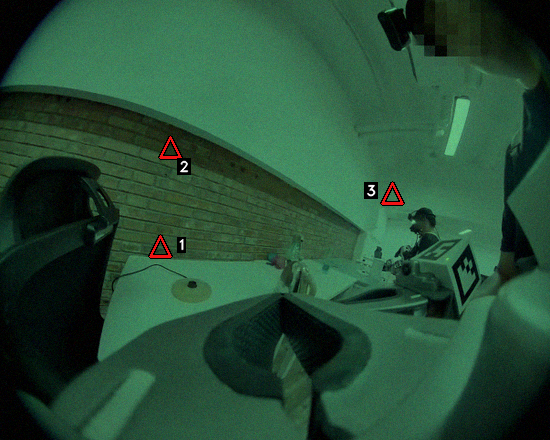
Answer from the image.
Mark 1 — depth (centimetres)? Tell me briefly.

62.0 cm from the camera.

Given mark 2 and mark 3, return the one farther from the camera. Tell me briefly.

It would be mark 3.

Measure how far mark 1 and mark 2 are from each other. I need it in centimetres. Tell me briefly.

It's about 53.0 cm.

